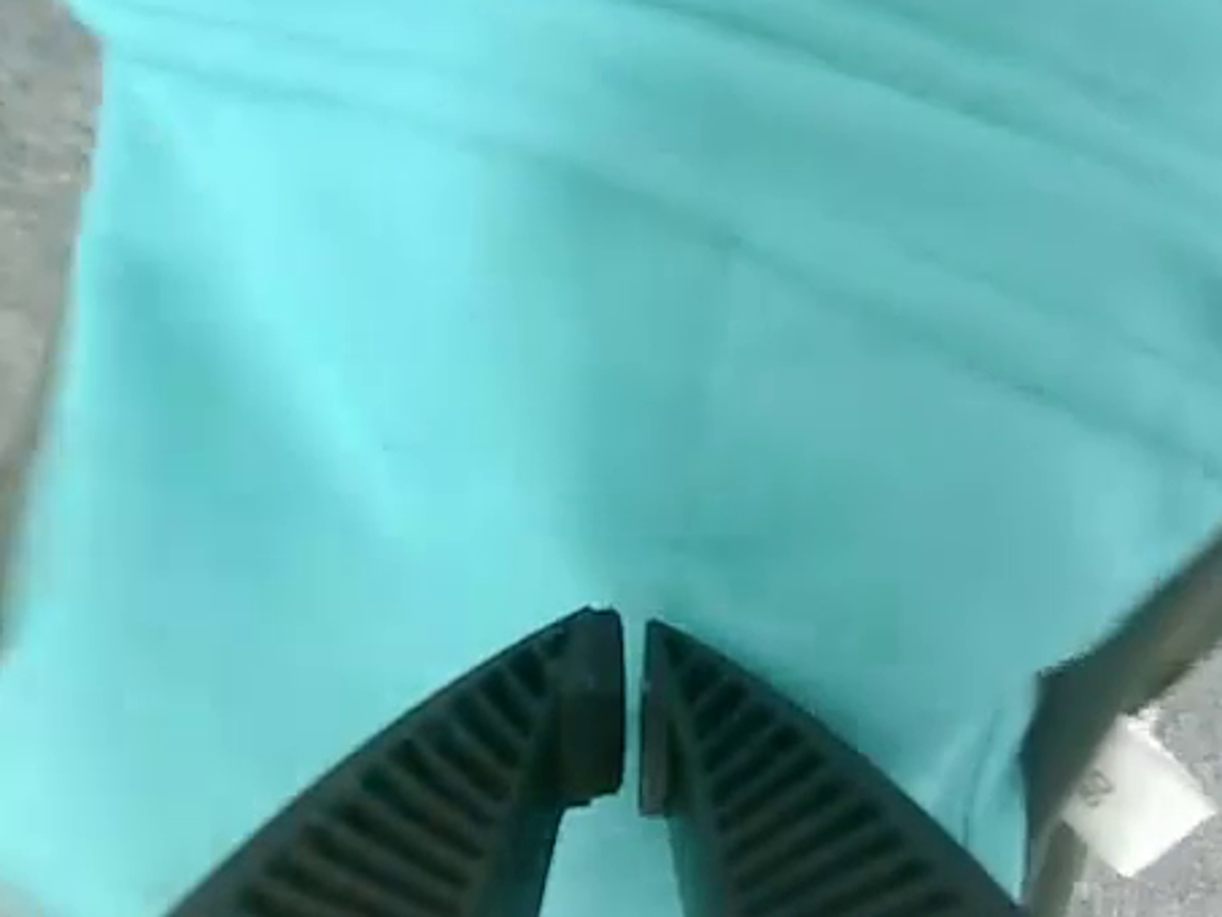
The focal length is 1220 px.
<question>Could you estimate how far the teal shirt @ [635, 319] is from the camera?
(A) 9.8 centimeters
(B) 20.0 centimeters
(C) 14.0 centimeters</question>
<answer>C</answer>
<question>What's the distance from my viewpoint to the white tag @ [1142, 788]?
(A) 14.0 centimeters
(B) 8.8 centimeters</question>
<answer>A</answer>
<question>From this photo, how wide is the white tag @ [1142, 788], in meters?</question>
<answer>0.014 meters</answer>
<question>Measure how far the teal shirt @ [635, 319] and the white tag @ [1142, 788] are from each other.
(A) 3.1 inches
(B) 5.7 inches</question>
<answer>A</answer>
